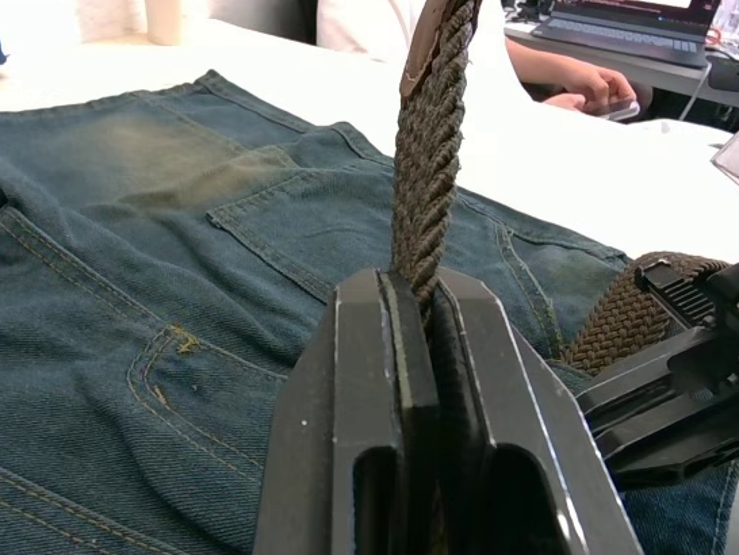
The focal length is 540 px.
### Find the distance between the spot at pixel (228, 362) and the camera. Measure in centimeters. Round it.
22 cm

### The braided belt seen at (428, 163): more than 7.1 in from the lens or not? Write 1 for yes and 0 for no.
0

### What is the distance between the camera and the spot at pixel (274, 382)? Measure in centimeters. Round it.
22 cm

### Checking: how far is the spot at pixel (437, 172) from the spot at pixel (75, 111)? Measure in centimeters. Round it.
45 cm

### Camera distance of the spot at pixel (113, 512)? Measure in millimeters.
167 mm

